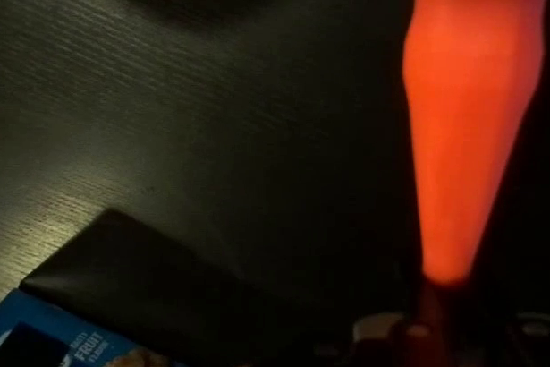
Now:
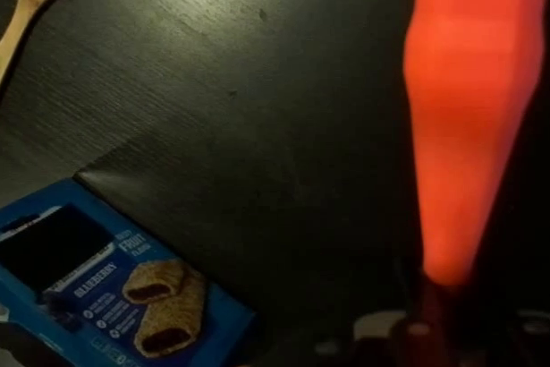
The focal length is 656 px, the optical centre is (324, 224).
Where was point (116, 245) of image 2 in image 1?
[72, 356]
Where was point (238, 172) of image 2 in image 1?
[175, 261]
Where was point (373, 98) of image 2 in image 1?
[291, 176]
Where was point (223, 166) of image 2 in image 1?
[159, 258]
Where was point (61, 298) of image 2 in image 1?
out of view
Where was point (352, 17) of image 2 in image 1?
[252, 101]
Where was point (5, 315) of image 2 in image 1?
out of view
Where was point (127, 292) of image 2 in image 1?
out of view
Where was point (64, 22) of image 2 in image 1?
out of view
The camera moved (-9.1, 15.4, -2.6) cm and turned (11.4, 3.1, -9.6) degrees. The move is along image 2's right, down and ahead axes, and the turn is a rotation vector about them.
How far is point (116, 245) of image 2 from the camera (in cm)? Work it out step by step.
Match in image 1: (72, 356)
Lens distortion: small
With the camera's turn undone = (72, 356) rotated by (-11.4, -3.1, 9.6) degrees = (-17, 452)
Shift in y = 452 - 245 = 207 px
Pixels from centre = 452 - 224 = 228 px
Depth = (focal length × move down - pixels from centre × move ahead) / shift = (656 × 15.4 - 228 × (-2.6)) / 207 = (10102.4 - (-592.8)) / 207 = 10695.2 / 207 = 51.7 cm
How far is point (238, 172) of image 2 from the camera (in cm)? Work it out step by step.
Match in image 1: (175, 261)
Lens distortion: small
With the camera's turn undone = (175, 261) rotated by (-11.4, -3.1, 9.6) degrees = (117, 366)
Shift in y = 366 - 172 = 194 px
Pixels from centre = 366 - 224 = 142 px
Depth = (focal length × move down - pixels from centre × move ahead) / shift = (656 × 15.4 - 142 × (-2.6)) / 194 = (10102.4 - (-369.2)) / 194 = 10471.6 / 194 = 54.0 cm
